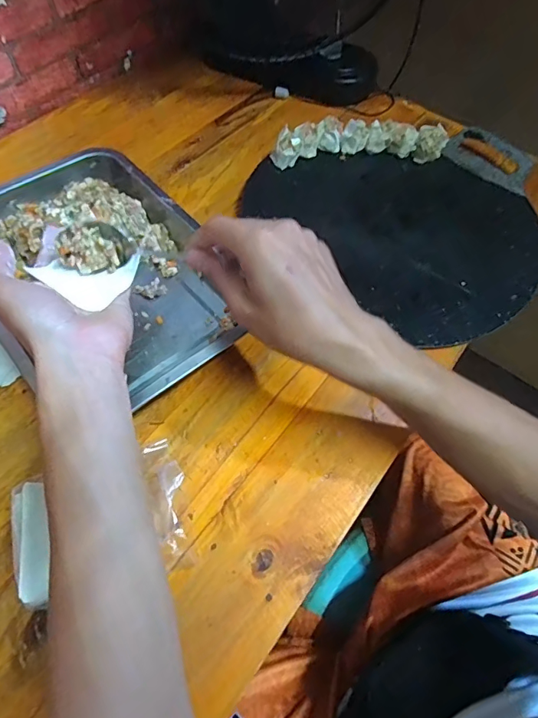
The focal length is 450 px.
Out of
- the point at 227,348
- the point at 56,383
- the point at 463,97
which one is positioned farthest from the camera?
the point at 463,97

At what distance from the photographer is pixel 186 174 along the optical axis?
0.546m

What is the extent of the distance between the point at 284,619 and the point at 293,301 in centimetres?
22.2

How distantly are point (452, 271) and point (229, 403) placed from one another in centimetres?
28.4

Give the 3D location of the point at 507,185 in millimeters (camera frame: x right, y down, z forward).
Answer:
(290, -211, 544)

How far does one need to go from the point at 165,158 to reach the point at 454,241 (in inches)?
14.48

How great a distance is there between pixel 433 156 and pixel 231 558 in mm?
521

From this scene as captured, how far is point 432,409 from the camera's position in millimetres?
305

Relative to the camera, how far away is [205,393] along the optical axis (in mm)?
400

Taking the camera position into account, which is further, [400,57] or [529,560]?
[400,57]

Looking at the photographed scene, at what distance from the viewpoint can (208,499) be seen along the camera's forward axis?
353 mm

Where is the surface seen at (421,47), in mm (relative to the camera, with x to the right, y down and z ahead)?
(278, -566, 813)

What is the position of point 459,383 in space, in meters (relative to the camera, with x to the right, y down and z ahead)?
(0.137, 0.018, 0.322)

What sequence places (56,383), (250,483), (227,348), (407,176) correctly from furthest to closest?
(407,176) → (227,348) → (250,483) → (56,383)

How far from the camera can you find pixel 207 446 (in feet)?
1.232

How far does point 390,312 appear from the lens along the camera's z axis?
1.483 feet

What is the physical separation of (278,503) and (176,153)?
453 millimetres

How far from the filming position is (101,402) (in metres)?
0.285

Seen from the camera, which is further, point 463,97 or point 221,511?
point 463,97

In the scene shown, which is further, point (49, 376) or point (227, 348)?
point (227, 348)

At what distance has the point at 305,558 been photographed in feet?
1.093

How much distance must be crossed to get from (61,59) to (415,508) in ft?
2.399

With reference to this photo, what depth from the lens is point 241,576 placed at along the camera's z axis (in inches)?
12.82
